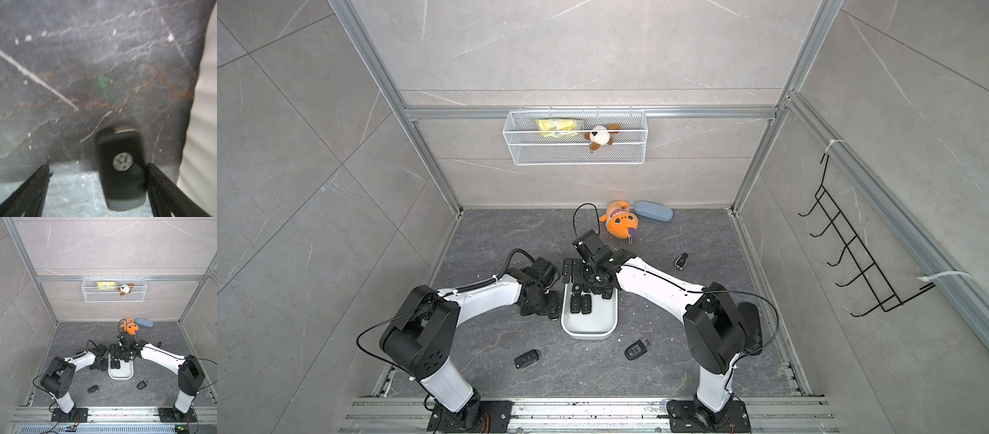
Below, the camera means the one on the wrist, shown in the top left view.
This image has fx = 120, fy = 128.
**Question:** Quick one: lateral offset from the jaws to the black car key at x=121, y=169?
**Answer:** Right 1.6 centimeters

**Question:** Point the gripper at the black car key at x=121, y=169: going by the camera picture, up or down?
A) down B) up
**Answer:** B

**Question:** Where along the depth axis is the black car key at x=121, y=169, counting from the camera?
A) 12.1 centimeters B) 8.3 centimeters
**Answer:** B

